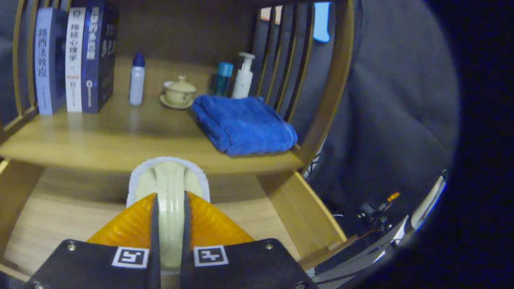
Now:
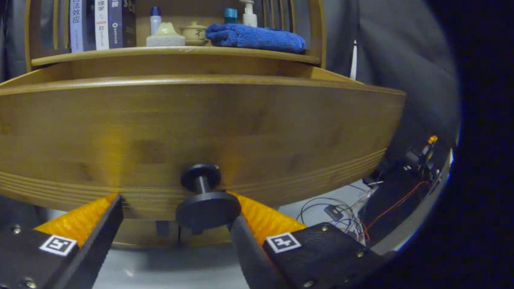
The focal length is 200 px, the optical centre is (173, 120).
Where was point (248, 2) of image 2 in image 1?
[247, 57]
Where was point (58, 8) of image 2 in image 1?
[18, 63]
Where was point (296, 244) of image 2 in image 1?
on the gripper
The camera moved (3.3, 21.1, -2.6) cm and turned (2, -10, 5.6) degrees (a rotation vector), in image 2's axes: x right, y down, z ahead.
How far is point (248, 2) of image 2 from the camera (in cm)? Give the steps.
Match in image 1: (247, 57)
Lens distortion: too large to triangulate
Depth by eye ≈ 47.1 cm
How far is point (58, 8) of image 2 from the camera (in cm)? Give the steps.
Match in image 1: (18, 63)
Lens distortion: too large to triangulate
Depth by eye ≈ 32.2 cm
